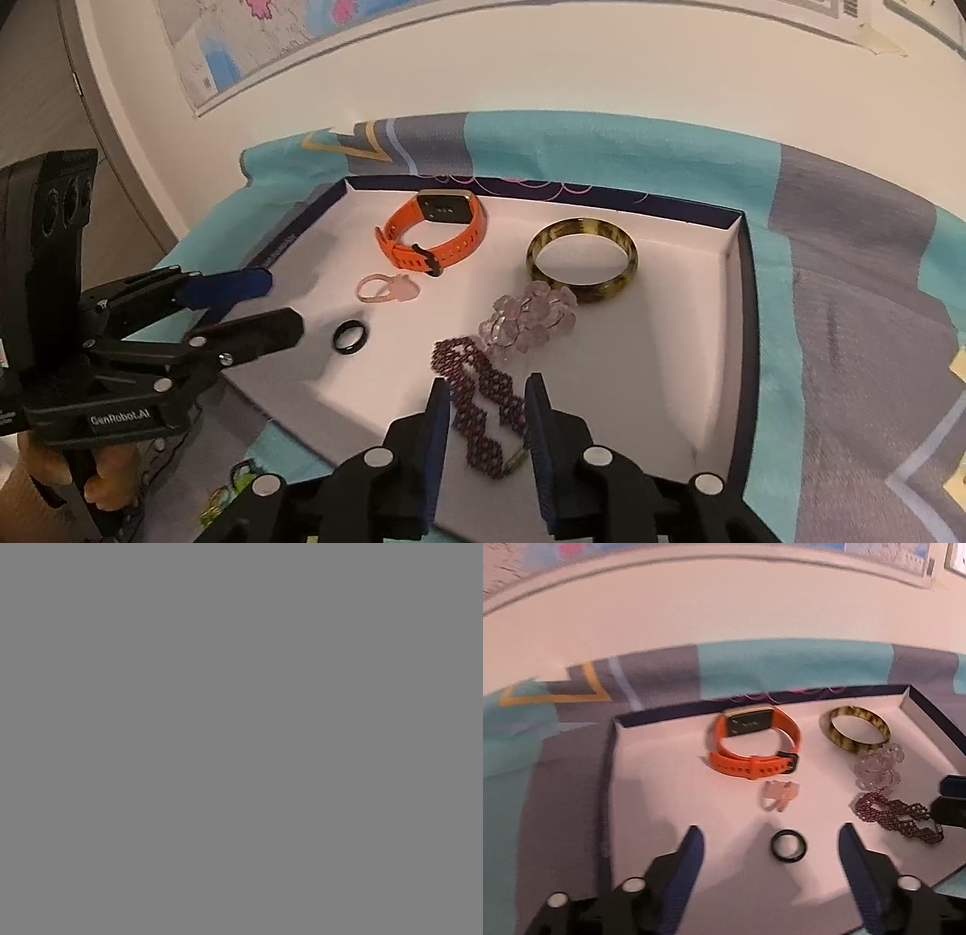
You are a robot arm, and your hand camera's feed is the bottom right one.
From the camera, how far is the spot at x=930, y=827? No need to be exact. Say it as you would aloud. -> Fifteen centimetres
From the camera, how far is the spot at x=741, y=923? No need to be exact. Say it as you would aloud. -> Thirteen centimetres
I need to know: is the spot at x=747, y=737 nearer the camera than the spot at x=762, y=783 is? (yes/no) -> No
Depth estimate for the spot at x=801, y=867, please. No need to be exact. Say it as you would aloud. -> Fifteen centimetres
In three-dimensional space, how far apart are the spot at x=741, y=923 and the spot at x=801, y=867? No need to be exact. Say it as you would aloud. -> Five centimetres
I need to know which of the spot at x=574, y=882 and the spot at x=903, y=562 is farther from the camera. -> The spot at x=903, y=562
